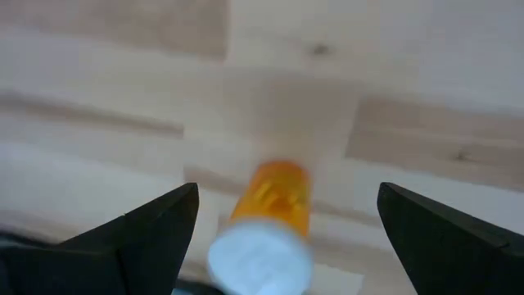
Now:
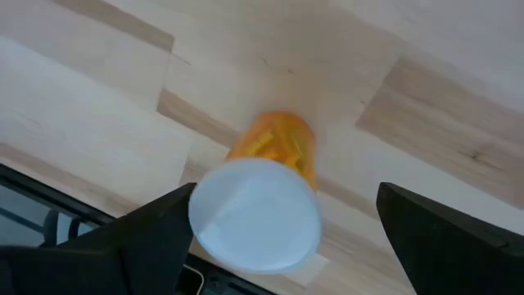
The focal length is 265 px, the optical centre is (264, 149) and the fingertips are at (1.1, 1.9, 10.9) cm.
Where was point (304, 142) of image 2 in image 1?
[298, 182]
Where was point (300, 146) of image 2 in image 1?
[295, 186]
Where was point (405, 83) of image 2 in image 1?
[375, 114]
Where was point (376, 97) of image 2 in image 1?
[352, 131]
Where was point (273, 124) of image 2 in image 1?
[270, 174]
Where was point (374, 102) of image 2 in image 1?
[354, 135]
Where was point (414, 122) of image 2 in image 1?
[393, 142]
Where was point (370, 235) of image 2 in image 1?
[374, 242]
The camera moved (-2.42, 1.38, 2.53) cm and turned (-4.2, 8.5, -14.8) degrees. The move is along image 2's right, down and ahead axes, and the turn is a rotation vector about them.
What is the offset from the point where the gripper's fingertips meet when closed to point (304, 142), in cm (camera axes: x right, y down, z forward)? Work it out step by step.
Same point in image 1: (298, 182)
Lens distortion: small
Corrected for the turn = (298, 182) rotated by (4.2, -8.5, 14.8) degrees = (252, 165)
Shift in x = 252 - 304 = -52 px
Pixels from centre = 252 - 264 = -12 px
Depth = (focal length * move right - pixels from centre * move ahead) / shift = (265 * (-2.42) - (-12) * 2.53) / (-52) = (-641.3 - (-30.36)) / (-52) = -610.94 / (-52) = 11.7 cm
Right of the camera = (x - centre x) * depth / focal length = (304 - 264) * 11.7 / 265 = 1.8 cm
Down from the camera = (y - centre y) * depth / focal length = (142 - 149) * 11.7 / 265 = -0.3 cm
Offset = (right, down, depth) - fingertips = (1.8, -0.3, 11.7) - (1.1, 1.9, 10.9) = (0.7, -2.2, 0.8) cm
If I closed now, would that point be between the fingertips? no
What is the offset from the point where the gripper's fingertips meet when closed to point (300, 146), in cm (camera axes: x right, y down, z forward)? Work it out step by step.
Same point in image 1: (295, 186)
Lens distortion: small
Corrected for the turn = (295, 186) rotated by (4.2, -8.5, 14.8) degrees = (248, 168)
Shift in x = 248 - 300 = -52 px
Pixels from centre = 248 - 264 = -16 px
Depth = (focal length * move right - pixels from centre * move ahead) / shift = (265 * (-2.42) - (-16) * 2.53) / (-52) = (-641.3 - (-40.48)) / (-52) = -600.82 / (-52) = 11.6 cm
Right of the camera = (x - centre x) * depth / focal length = (300 - 264) * 11.6 / 265 = 1.6 cm
Down from the camera = (y - centre y) * depth / focal length = (146 - 149) * 11.6 / 265 = -0.1 cm
Offset = (right, down, depth) - fingertips = (1.6, -0.1, 11.6) - (1.1, 1.9, 10.9) = (0.5, -2.0, 0.7) cm
If I closed now, would that point be between the fingertips? maybe
